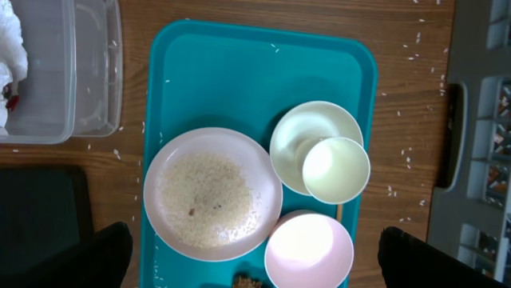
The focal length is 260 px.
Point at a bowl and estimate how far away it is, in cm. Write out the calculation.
Position in the image: (213, 141)
Edge pixels: (183, 133), (239, 256)
Span in pixels = √((239 - 183)² + (256 - 133)²) = 135 px
Actual span ≈ 18.7 cm
Distance from the camera = focal length × actual span / span in pixels = 260 × 18.7 / 135 = 36.0 cm
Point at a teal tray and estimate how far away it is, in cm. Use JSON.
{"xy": [227, 82], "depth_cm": 35.1}
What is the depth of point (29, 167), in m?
0.348
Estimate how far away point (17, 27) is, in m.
0.313
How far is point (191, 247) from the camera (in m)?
0.365
